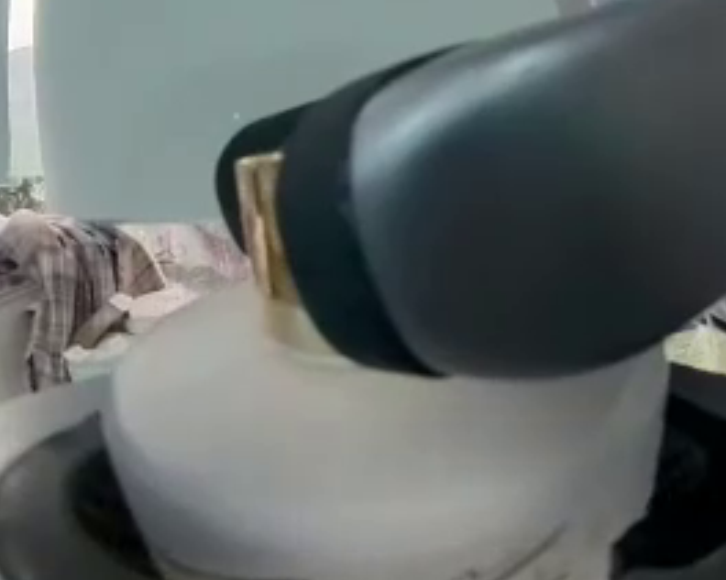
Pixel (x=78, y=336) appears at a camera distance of 450 millimetres.
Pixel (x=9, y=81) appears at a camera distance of 512 millimetres.
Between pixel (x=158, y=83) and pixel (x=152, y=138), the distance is 80 millimetres.
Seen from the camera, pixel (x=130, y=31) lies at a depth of 487 millimetres.
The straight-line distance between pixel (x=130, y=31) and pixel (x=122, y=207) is 263 millimetres.
